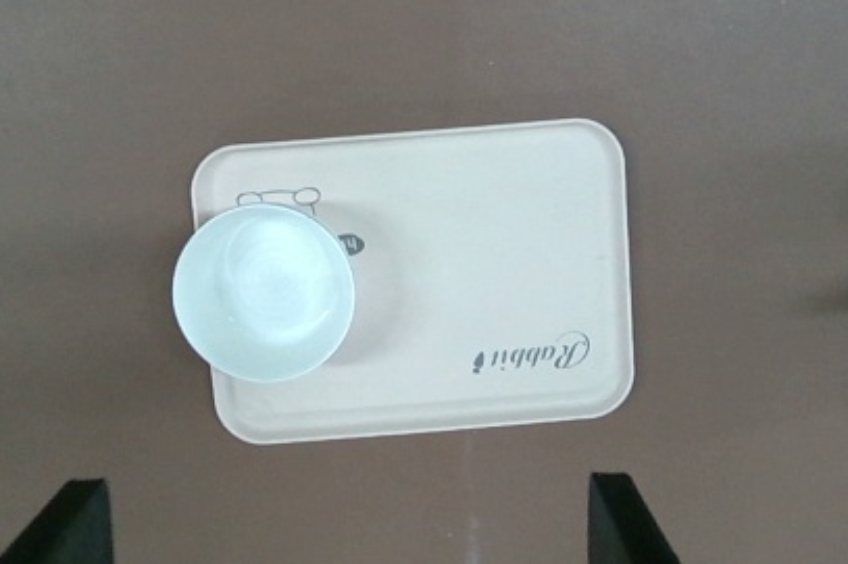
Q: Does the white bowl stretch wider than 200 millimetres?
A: no
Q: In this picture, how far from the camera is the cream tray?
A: about 580 millimetres
